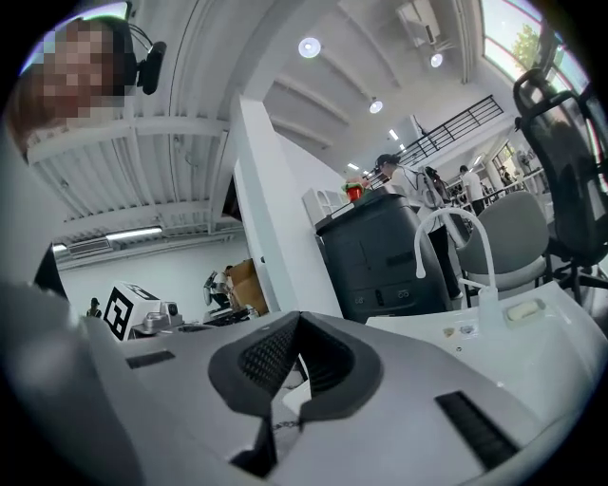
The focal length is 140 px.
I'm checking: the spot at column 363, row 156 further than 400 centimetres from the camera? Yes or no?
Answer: yes
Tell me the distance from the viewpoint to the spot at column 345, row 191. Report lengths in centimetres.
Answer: Around 67.4 centimetres.
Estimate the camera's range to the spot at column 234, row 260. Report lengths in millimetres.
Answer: The spot at column 234, row 260 sits about 3986 millimetres away.
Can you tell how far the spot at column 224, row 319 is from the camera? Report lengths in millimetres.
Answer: The camera is 1323 millimetres from the spot at column 224, row 319.
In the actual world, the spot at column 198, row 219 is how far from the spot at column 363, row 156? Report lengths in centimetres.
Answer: My estimate is 644.4 centimetres.
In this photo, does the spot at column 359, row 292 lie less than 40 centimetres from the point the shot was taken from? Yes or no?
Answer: no
